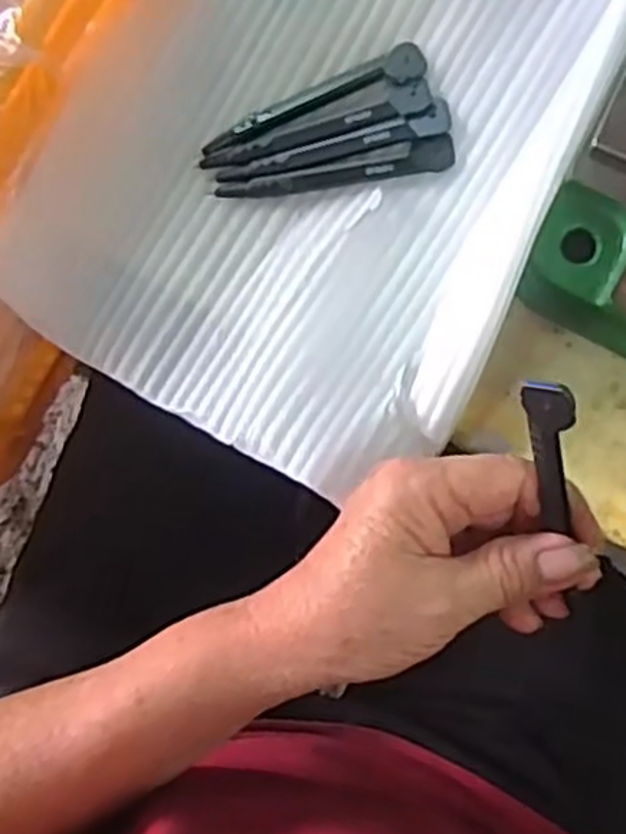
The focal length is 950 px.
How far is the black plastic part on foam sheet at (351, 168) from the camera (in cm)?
38.7
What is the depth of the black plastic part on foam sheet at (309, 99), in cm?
39.6
